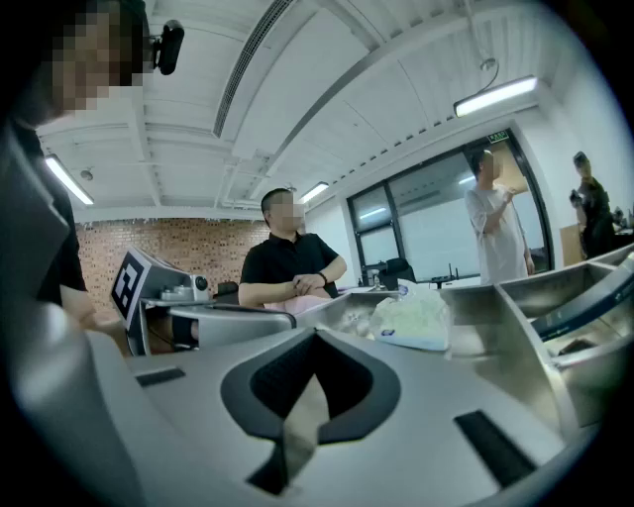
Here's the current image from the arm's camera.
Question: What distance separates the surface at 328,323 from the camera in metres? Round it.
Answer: About 0.3 m

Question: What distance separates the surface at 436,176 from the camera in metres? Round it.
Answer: About 2.0 m

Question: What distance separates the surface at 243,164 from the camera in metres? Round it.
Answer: About 2.0 m

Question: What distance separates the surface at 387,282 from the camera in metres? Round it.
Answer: About 1.7 m

